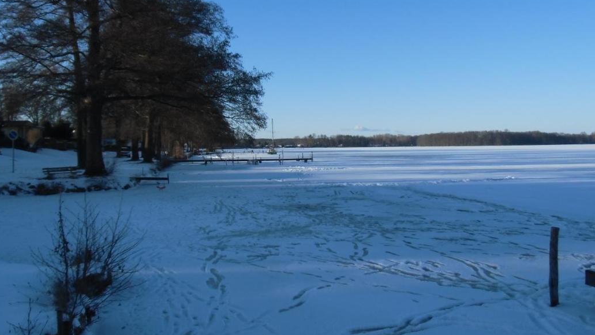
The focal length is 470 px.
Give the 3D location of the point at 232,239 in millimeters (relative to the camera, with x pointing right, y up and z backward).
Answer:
(-1436, -1588, -10251)

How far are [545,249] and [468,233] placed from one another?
1.98 metres

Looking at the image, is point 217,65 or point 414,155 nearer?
point 217,65

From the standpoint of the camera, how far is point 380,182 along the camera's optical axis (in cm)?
2522

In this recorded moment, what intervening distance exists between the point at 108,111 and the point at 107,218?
12.5 m

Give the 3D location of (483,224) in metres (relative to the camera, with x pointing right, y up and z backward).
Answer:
(4.83, -1.48, -12.53)

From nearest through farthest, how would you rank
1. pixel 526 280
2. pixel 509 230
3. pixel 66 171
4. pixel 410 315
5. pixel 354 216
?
pixel 410 315 < pixel 526 280 < pixel 509 230 < pixel 354 216 < pixel 66 171

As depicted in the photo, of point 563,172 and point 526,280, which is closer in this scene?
point 526,280

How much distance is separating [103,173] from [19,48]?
6437mm

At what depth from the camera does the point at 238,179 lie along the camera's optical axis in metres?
27.9

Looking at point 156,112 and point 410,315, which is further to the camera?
point 156,112

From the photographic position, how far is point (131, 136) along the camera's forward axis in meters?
44.3

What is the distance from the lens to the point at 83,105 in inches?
740

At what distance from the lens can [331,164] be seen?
4715 centimetres

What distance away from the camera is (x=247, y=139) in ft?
81.6

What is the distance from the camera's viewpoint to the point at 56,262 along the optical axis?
23.9 feet

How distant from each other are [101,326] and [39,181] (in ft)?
52.2

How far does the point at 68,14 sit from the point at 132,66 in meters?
3.66

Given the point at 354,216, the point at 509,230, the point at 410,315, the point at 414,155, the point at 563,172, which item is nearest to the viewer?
the point at 410,315

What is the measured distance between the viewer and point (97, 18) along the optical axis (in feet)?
60.7

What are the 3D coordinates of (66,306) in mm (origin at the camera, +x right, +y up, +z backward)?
(-2304, -1386, -4589)

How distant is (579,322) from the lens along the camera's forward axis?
5534 millimetres

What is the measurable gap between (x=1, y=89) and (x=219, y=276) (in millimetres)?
15594
